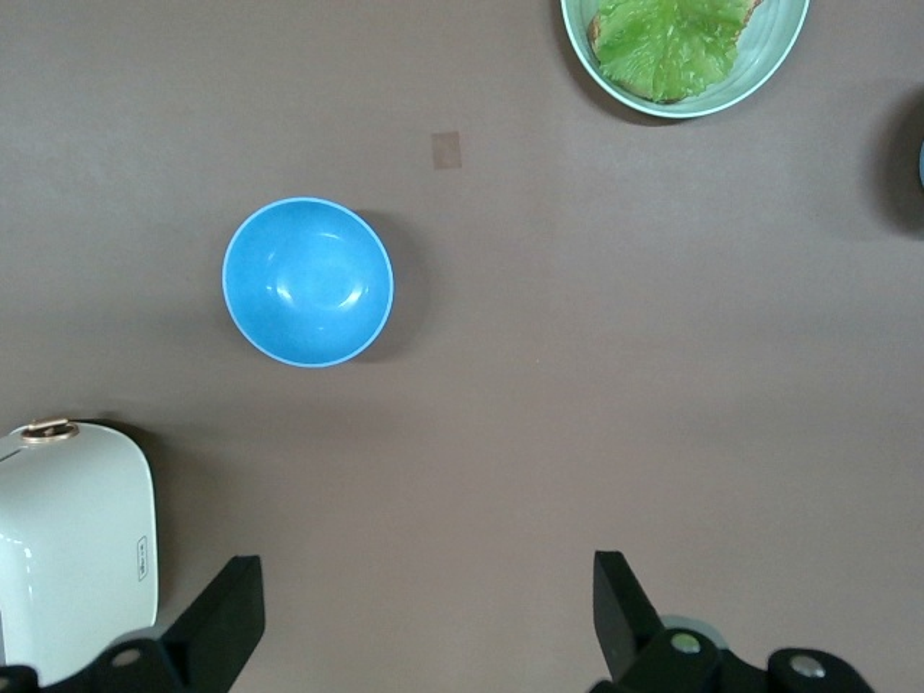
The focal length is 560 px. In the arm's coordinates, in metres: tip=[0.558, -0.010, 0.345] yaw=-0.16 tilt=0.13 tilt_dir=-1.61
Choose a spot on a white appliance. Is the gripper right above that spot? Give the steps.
White appliance: pixel (72, 549)
Spot straight below the gripper: (448, 335)
Gap right in the image ~ -0.283 m
Gap up in the image ~ -0.133 m
Image right, in the arm's axes = (cos(yaw), sin(yaw)) = (cos(-0.16), sin(-0.16)) = (0.987, -0.159)
Image up, in the arm's axes = (-sin(yaw), cos(yaw)) = (0.159, 0.987)
Move = gap right * image right + gap up * image up = -0.283 * (0.987, -0.159) + (-0.133) * (0.159, 0.987) = (-0.300, -0.086) m
Goal = tip + move = (0.558, -0.010) + (-0.300, -0.086) = (0.258, -0.096) m
Length of the move = sqrt((-0.300)**2 + (-0.086)**2) = 0.312 m
Lined up (within 0.02 m)? 0.312 >= 0.02, so no
